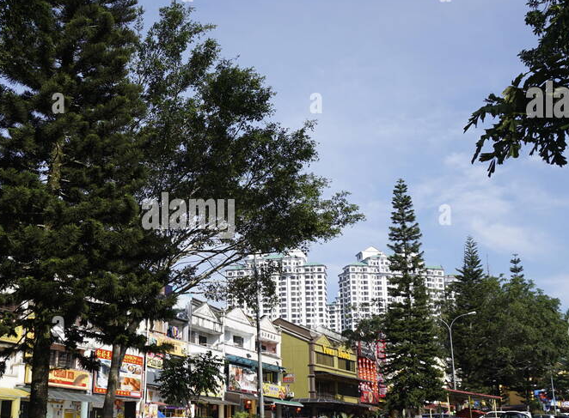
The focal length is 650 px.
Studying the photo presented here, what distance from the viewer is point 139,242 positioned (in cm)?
1654

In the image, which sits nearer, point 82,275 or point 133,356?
point 82,275

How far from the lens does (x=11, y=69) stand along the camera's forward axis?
654 inches

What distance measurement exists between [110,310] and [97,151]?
436 cm

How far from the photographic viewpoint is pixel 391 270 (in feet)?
205

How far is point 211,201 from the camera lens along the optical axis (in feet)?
65.5

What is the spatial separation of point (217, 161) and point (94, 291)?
231 inches

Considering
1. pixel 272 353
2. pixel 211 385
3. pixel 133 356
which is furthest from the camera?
pixel 272 353

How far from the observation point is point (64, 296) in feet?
48.7

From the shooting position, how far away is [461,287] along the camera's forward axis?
8014 cm

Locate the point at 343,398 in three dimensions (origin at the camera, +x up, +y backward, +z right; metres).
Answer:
(-19.31, -66.57, 5.84)

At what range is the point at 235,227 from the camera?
20.6 metres

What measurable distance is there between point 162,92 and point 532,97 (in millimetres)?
14118

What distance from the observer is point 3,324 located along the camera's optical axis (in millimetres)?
14875

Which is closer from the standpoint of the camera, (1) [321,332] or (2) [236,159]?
(2) [236,159]

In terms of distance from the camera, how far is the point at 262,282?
75.2 ft

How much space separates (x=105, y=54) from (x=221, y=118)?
373cm

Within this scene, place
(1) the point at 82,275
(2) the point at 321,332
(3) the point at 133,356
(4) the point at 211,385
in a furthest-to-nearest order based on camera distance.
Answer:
1. (2) the point at 321,332
2. (3) the point at 133,356
3. (4) the point at 211,385
4. (1) the point at 82,275

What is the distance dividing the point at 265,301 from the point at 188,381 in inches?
271

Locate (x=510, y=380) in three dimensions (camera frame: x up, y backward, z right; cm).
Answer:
(-2073, -8164, 2670)

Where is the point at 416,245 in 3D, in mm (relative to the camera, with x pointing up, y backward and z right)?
(-3575, -63492, 12074)

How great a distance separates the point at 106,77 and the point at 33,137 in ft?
9.01

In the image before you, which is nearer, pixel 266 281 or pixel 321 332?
pixel 266 281
